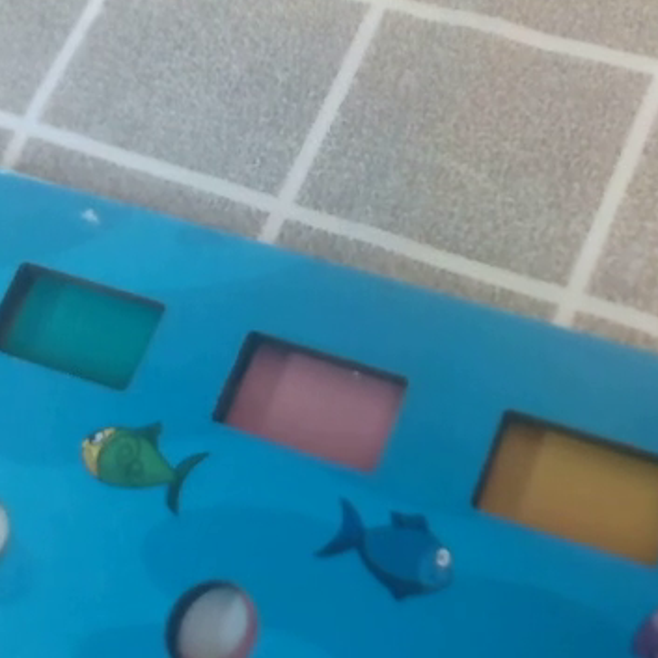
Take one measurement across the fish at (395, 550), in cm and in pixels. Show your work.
Actual size: about 1.6 cm
Endpoints: (342, 526), (450, 576)
Size in pixels = sqrt((450 - 342)^2 + (576 - 526)^2) = 119 px
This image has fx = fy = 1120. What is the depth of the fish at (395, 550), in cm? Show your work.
Distance = focal length * actual size / size in pixels = 1120 * 1.6 / 119 = 15.1 cm
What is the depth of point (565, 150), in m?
0.17
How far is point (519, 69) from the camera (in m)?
0.18
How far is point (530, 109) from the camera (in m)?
0.17
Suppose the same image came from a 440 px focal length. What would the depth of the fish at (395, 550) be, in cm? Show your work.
Distance = focal length * actual size / size in pixels = 440 * 1.6 / 119 = 5.9 cm
